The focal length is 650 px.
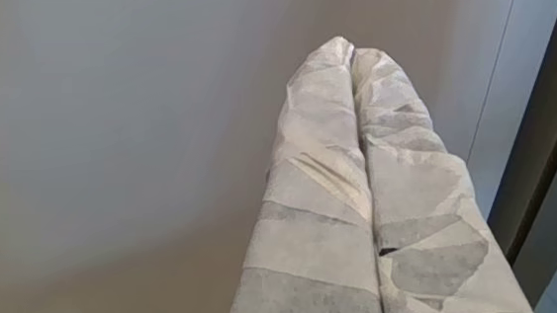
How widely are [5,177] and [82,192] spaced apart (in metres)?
0.051

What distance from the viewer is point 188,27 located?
34.7cm

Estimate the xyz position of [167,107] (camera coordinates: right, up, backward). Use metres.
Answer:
(-0.065, 0.030, -0.382)

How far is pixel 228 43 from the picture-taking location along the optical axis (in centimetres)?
37.1

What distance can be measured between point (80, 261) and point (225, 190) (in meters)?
0.109

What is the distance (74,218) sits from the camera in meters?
0.410

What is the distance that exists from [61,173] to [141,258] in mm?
123

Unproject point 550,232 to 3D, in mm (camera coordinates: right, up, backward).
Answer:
(326, -90, -772)

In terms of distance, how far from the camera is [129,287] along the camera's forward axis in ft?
1.638

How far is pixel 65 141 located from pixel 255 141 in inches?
5.38

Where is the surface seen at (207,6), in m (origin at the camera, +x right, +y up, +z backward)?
(-0.038, 0.082, -0.344)

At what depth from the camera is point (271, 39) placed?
0.386 m

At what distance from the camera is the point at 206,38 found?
360 mm

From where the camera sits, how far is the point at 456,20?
1.566ft

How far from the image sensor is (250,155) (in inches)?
18.02

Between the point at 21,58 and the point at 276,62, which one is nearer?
the point at 21,58

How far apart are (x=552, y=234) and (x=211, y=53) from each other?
56.2 centimetres

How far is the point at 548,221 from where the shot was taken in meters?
0.767

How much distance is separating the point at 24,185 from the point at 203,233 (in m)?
0.161
